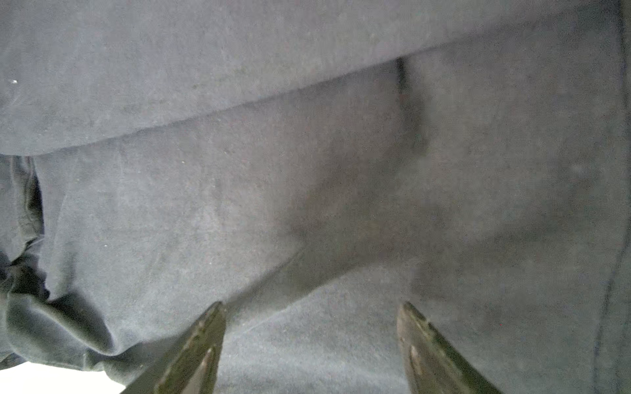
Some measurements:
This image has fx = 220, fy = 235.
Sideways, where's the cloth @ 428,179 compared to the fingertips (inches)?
That's 2.1 in to the right.
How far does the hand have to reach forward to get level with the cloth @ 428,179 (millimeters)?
About 31 mm.
